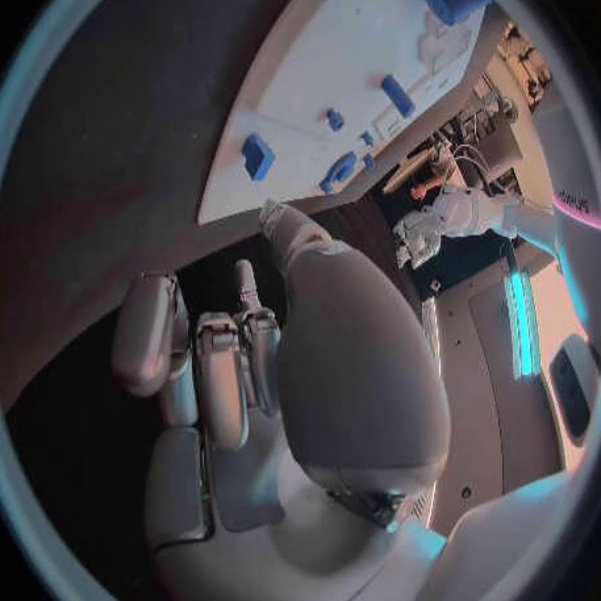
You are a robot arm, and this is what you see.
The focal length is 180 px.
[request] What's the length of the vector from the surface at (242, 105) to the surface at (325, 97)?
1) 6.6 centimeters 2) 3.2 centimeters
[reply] 1
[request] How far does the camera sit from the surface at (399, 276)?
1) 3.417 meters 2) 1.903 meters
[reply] 2
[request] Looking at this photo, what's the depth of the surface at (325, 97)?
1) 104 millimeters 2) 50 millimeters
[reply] 1
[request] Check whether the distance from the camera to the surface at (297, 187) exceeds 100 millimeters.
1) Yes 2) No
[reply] 1
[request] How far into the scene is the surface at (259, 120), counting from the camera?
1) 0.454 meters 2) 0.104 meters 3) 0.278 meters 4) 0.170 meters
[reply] 2
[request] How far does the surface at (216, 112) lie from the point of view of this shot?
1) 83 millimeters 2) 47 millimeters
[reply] 1
